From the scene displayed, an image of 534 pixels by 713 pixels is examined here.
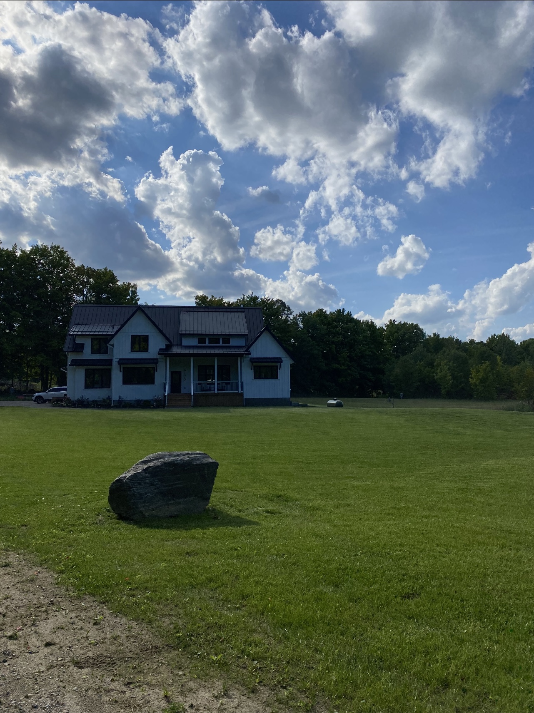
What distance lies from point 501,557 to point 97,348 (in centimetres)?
4190

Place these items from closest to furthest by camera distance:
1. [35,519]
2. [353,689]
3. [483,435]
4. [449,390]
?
1. [353,689]
2. [35,519]
3. [483,435]
4. [449,390]

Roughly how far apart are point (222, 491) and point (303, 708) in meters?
6.93

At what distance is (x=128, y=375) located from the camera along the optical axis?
42.6m

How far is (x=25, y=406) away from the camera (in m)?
36.6

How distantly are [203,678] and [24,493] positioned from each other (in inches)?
288

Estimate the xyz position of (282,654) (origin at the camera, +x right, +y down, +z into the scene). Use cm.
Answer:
(14, 269, 439)

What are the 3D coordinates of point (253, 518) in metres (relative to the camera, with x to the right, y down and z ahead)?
(-0.23, 2.89, 8.65)

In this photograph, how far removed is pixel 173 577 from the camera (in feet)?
19.4

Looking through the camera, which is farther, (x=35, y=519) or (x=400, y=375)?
(x=400, y=375)

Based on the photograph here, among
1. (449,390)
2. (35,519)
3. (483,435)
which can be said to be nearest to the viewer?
(35,519)

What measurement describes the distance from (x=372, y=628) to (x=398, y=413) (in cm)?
2799

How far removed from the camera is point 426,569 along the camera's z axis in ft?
21.0

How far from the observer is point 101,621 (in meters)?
4.92

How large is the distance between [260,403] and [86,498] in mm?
33959

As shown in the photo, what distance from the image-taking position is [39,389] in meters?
79.0

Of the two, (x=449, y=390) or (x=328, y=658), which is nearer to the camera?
(x=328, y=658)

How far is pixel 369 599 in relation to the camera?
5508 millimetres

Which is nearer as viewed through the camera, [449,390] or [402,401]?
[402,401]

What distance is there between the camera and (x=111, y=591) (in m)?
5.55

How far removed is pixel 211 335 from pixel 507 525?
37746 millimetres

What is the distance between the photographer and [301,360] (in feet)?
214

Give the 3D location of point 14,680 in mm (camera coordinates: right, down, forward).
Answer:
(-2076, 2666, 3986)
